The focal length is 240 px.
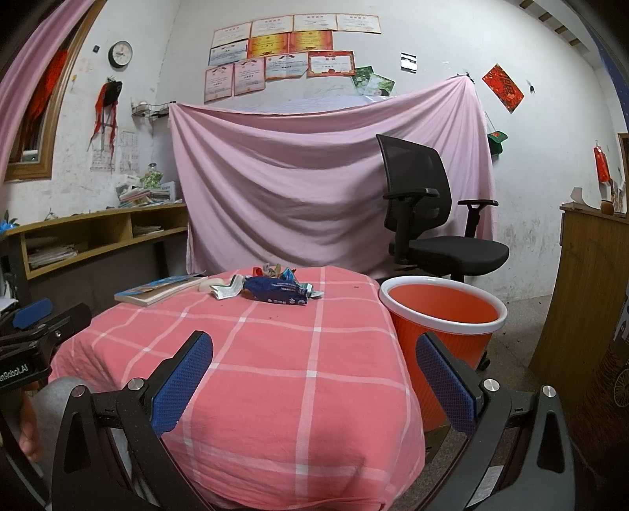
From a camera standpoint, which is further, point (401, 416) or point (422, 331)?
point (422, 331)

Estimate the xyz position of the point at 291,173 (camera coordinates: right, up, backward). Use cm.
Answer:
(-10.9, 45.6, -118.9)

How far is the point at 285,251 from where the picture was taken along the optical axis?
1.243 meters

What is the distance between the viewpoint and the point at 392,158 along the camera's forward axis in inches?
36.78

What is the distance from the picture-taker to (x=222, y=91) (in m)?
1.127

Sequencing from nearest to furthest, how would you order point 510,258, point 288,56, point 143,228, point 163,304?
point 163,304, point 143,228, point 288,56, point 510,258

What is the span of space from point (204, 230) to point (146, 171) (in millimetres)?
546

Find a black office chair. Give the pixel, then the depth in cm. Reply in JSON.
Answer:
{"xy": [429, 224], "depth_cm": 111.7}

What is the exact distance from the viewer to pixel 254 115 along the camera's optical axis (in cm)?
109.9

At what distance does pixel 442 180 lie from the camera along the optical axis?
1.061 metres

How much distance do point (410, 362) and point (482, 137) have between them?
1.386 meters

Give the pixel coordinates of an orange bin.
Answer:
(442, 318)

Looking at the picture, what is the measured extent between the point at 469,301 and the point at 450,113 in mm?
1186

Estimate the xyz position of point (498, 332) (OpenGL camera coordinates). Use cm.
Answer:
(105.2, -39.8, -102.0)

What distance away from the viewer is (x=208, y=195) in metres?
1.196

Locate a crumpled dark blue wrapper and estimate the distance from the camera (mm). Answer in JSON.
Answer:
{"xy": [275, 291], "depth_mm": 376}

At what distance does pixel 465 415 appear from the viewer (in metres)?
0.054

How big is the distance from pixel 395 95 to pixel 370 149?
1.328 ft

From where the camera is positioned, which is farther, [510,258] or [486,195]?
[510,258]

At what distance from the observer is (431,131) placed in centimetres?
108.3

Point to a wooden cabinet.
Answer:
[590, 283]
